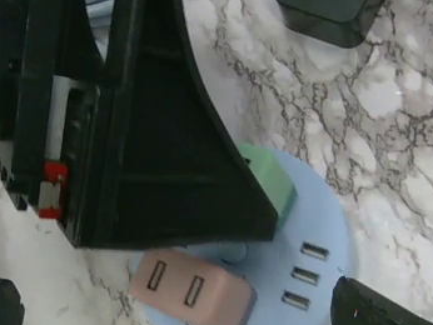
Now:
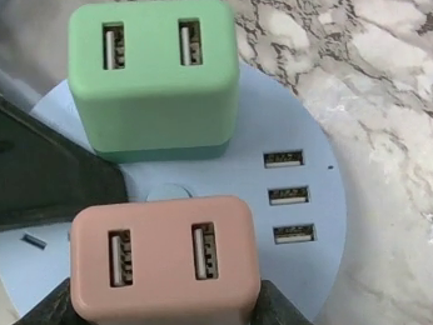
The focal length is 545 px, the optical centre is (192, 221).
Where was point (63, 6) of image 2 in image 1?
hidden
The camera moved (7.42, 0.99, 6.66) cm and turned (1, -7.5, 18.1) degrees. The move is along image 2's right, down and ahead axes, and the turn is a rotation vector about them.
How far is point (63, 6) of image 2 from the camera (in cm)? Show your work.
In image 1: hidden, so can't triangulate
Depth ~ 26.0 cm
